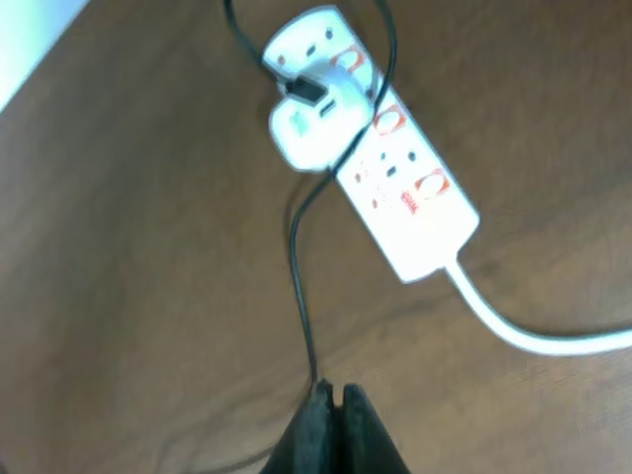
The socket at (405, 180) lies at roughly 321 millimeters from the camera.
The straight-line distance between pixel (270, 47) and the socket at (405, 180) is 151 millimeters.
The straight-line distance between pixel (631, 361) and pixel (567, 463) is 84 millimeters.
The distance from the camera to pixel (270, 47) exceeds that to pixel (341, 117) by 52 millimeters.
In camera coordinates, pixel (580, 141) has a depth of 297 millimeters.
The picture puts pixel (631, 361) at a depth of 289 millimeters.
Pixel (577, 261) has a depth from the camera of 300 millimeters.
In this image, the depth of pixel (567, 463) is roughly 306 millimeters.
